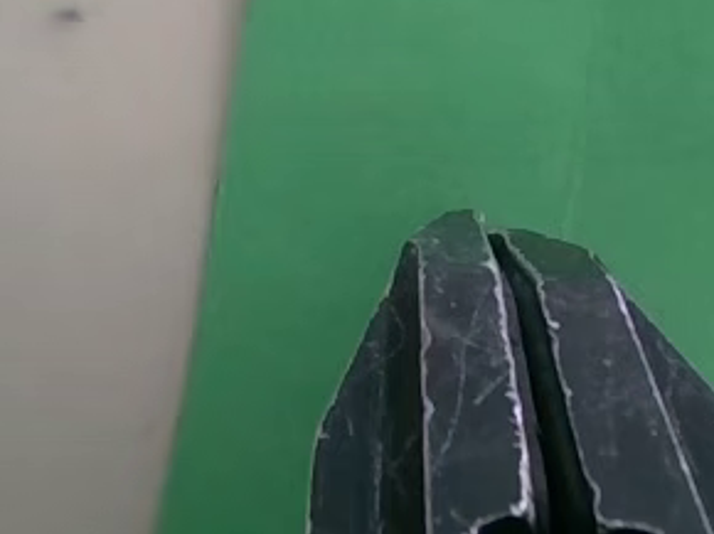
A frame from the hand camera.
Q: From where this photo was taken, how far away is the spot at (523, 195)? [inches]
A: 4.2 in
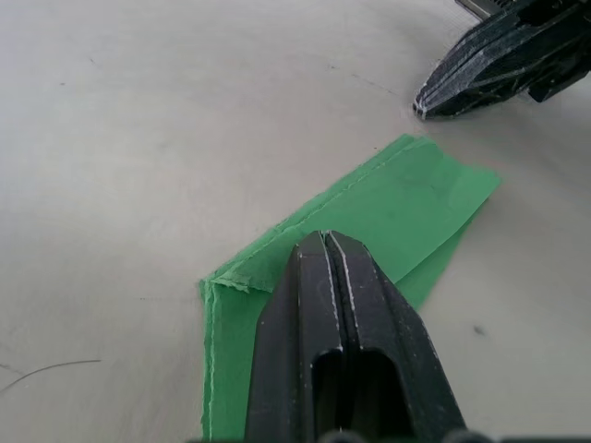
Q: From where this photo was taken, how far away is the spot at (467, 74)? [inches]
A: 5.7 in
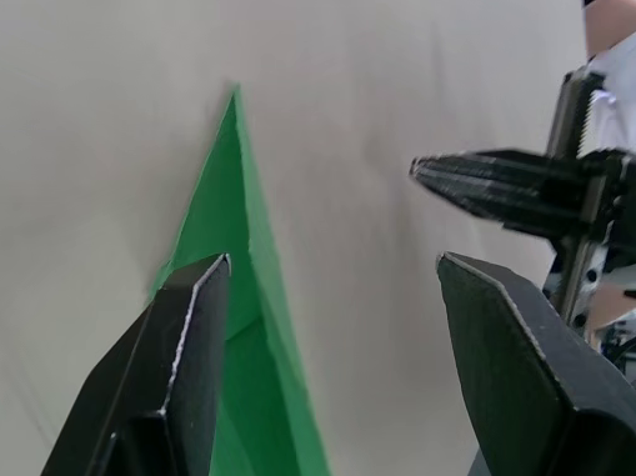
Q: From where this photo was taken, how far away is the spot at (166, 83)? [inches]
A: 5.8 in
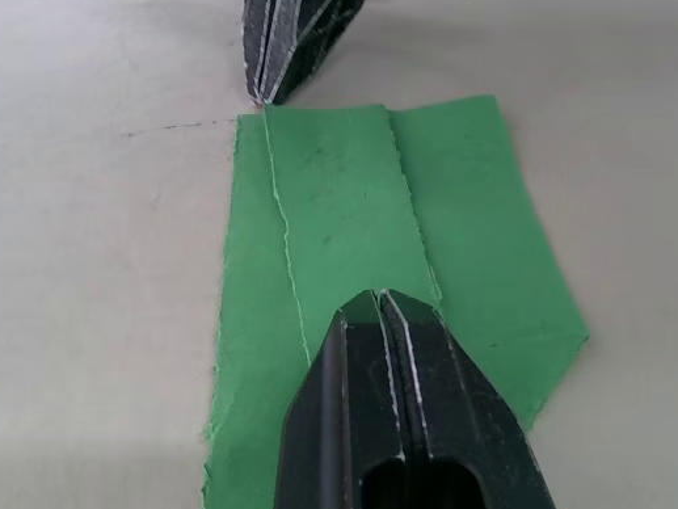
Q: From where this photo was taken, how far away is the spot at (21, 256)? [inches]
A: 4.9 in
